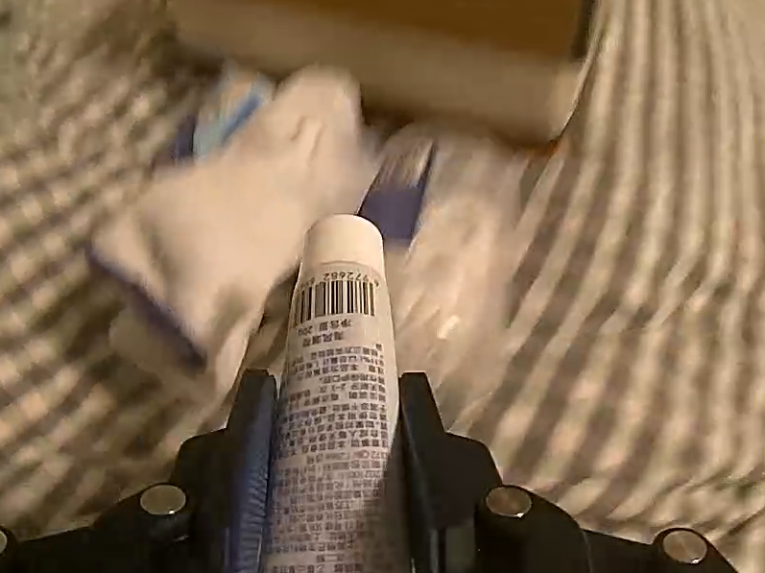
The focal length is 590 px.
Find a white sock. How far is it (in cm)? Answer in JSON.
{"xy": [198, 255], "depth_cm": 17.6}
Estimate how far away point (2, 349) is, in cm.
21.5
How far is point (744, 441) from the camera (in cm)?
17.4
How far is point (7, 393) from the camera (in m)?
0.20
